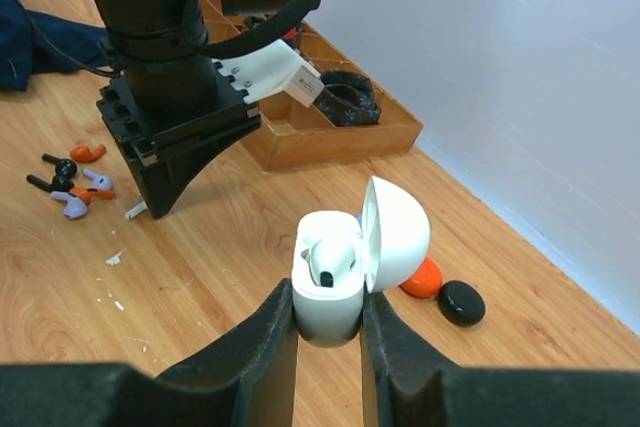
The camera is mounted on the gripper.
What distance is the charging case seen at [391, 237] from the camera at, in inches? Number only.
4.4
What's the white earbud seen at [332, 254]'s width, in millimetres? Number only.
13
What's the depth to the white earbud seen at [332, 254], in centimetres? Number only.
11.9
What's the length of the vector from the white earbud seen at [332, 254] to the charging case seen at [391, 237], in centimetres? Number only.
1.7
